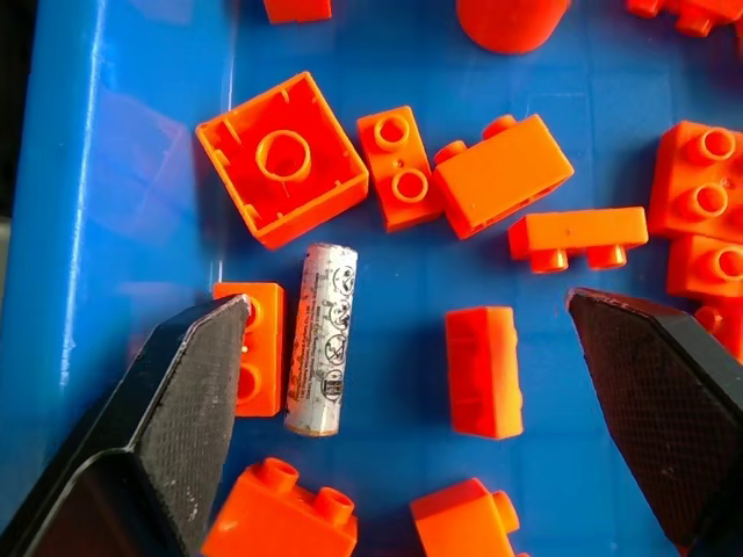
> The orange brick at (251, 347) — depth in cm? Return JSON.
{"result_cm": 10.8}
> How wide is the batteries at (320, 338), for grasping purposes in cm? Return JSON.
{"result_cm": 1.3}
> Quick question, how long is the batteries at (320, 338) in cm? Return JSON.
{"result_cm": 4.6}
